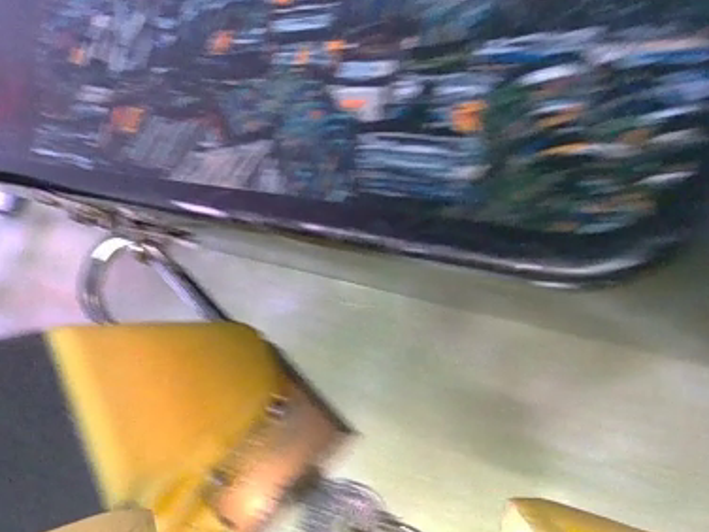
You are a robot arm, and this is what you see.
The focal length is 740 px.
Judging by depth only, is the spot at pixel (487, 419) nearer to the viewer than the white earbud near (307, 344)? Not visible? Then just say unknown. unknown
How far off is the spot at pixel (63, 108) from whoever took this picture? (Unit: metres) 0.145 meters.
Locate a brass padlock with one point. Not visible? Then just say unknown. (266, 459)
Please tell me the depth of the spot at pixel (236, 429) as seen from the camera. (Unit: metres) It's 0.132 meters away.
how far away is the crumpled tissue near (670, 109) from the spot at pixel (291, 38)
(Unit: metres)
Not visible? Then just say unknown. unknown
